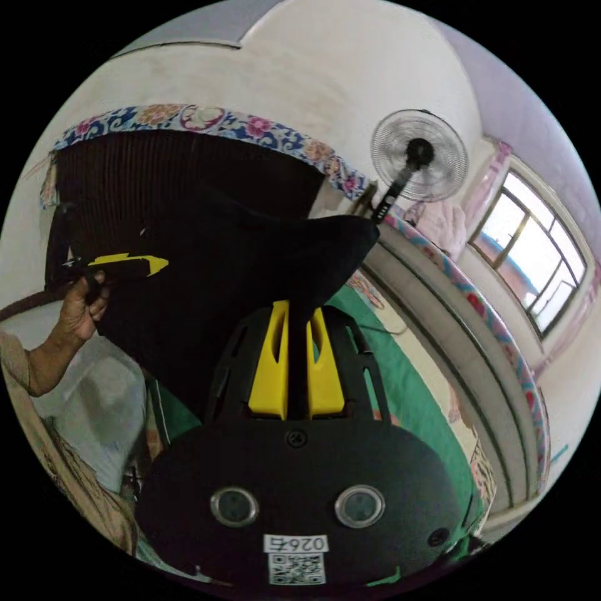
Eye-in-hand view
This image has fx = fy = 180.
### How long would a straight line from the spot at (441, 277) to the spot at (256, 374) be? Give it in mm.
That's roughly 1351 millimeters.

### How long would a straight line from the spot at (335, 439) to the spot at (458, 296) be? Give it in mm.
That's roughly 1358 millimeters.

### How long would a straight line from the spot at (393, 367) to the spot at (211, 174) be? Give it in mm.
That's roughly 1081 millimeters.

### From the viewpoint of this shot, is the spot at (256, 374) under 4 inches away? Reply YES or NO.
YES

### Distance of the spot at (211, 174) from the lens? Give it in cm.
About 58 centimeters from the camera.

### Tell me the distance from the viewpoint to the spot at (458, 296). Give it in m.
0.91 meters.

